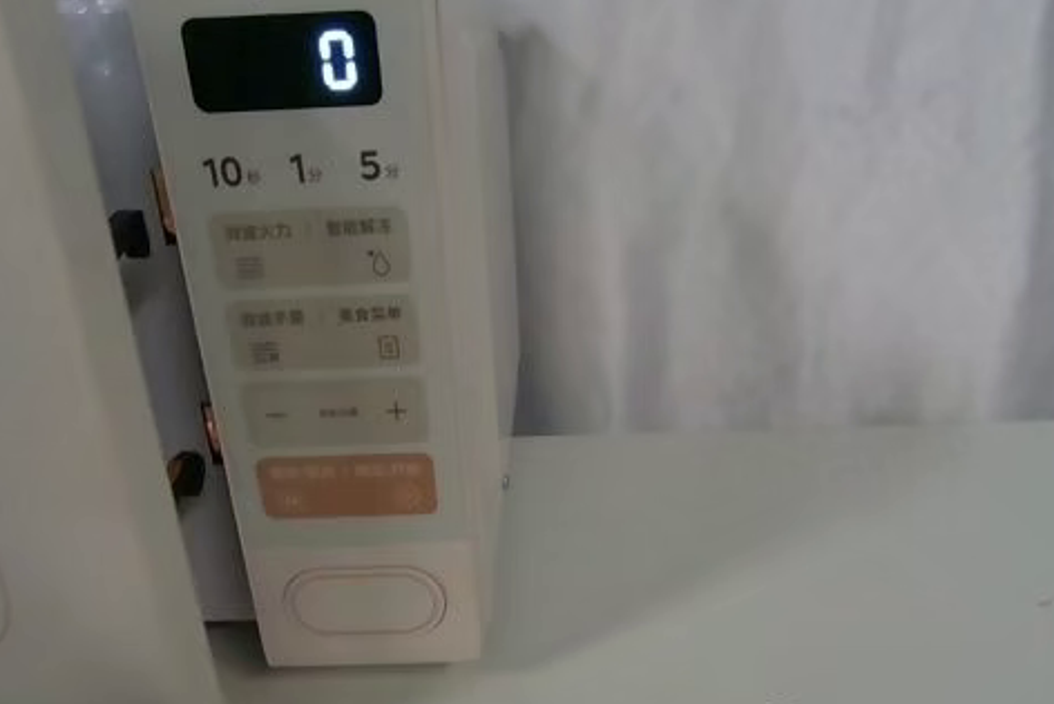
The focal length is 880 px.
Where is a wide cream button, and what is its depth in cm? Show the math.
Location: (367, 606)
Opposite edges: (284, 601), (445, 601)
Span in pixels = 445 - 284 = 161 px
Actual span: about 5.7 cm
Distance = focal length * actual span / span in pixels = 880 * 5.7 / 161 = 31.2 cm
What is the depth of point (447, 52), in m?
0.25
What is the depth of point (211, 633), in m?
0.36
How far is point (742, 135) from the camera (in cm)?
53.6
